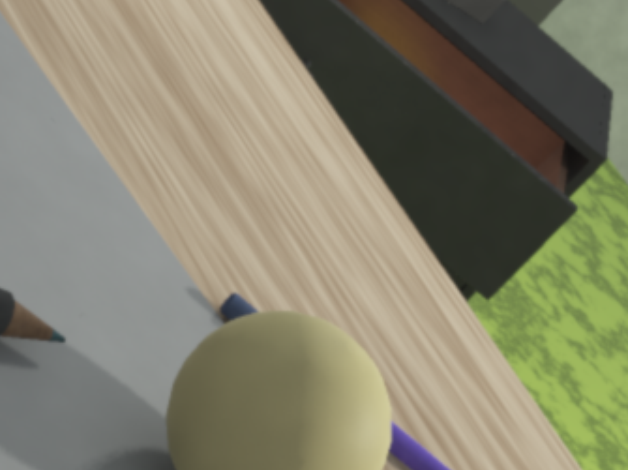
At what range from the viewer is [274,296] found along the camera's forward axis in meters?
0.87

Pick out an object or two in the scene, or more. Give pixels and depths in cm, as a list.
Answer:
- ball (278,424): 67.0 cm

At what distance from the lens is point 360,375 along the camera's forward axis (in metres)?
0.69

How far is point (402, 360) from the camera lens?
91.2 centimetres

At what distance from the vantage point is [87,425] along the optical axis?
70.0 cm

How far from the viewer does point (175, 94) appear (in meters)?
0.96

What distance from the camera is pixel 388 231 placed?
1010 millimetres

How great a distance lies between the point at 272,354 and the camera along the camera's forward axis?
679 millimetres
